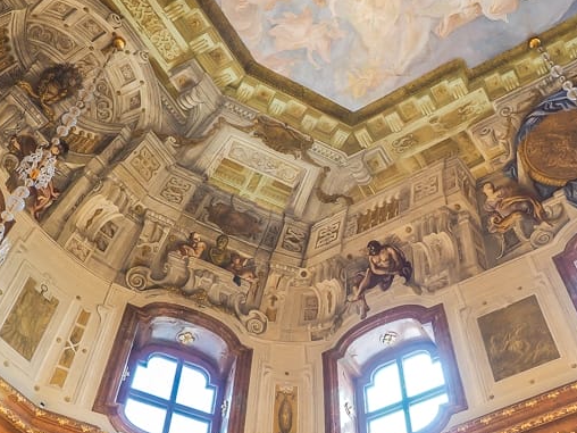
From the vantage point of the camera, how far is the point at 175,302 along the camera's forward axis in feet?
38.2

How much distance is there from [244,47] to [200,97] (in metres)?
1.29

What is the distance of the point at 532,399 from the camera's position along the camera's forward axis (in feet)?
26.9

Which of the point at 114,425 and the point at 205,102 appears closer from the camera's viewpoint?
the point at 114,425

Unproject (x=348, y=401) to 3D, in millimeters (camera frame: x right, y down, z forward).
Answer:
(998, 3070, 10885)

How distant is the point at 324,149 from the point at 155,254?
4.01 m

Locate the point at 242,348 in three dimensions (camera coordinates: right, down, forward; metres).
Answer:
(-0.79, 2.30, 11.54)

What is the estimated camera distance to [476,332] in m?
10.0

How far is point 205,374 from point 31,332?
9.94 ft

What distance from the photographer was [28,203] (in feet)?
34.9

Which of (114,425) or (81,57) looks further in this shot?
(81,57)

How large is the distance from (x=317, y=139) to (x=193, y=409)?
19.1 ft

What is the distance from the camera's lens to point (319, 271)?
1282 centimetres

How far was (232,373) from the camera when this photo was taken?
11.2 metres

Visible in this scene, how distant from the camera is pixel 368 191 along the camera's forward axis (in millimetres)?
13518

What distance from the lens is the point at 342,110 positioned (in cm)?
1324

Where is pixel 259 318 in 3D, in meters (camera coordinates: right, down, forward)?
(-0.52, 1.88, 12.17)

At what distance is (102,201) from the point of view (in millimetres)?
11462

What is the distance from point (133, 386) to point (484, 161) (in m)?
7.65

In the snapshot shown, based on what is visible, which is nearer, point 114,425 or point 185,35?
point 114,425

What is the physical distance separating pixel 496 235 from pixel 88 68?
7.76 meters
